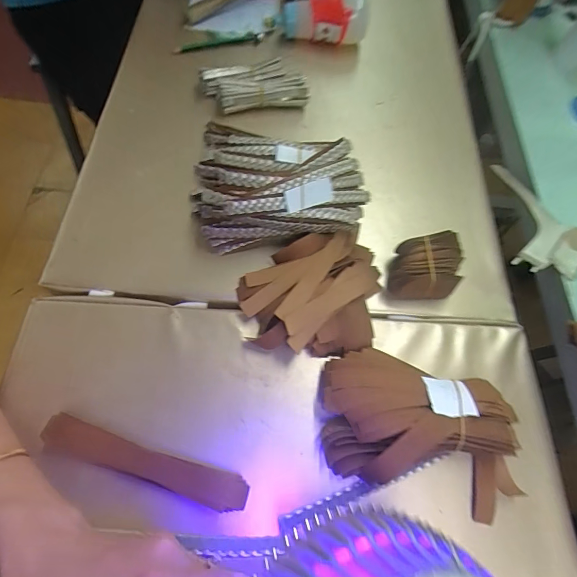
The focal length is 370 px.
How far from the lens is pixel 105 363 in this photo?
13.91 inches

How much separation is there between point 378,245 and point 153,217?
0.883ft

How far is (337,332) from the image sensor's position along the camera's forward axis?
357mm

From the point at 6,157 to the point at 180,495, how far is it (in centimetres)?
133.1

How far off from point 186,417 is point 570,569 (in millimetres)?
358

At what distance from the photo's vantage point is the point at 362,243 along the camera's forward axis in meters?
0.434

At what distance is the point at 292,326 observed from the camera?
34.7 cm

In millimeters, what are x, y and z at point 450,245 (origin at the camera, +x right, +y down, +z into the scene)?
(170, -45, 385)

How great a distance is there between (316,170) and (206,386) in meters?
0.238

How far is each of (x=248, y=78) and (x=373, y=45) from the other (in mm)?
208

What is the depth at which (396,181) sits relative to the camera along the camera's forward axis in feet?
1.511

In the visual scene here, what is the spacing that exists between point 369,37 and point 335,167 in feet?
0.865

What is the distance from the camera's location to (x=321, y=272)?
0.370 m

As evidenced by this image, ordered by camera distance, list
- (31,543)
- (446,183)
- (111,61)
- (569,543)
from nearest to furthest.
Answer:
(31,543)
(569,543)
(446,183)
(111,61)

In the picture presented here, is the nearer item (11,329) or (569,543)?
(569,543)

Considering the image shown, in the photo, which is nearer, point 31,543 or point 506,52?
point 31,543

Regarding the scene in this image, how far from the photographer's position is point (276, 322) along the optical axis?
13.71 inches

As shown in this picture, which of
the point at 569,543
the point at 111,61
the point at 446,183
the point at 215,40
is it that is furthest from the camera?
the point at 111,61

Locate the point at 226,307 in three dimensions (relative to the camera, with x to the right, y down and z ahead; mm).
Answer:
(-65, 20, 387)

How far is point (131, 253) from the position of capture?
0.420 metres

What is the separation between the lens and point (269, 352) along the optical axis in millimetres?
363

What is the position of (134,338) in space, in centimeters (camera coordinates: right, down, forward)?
(-15.4, 5.0, 36.6)

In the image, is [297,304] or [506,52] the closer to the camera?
[297,304]
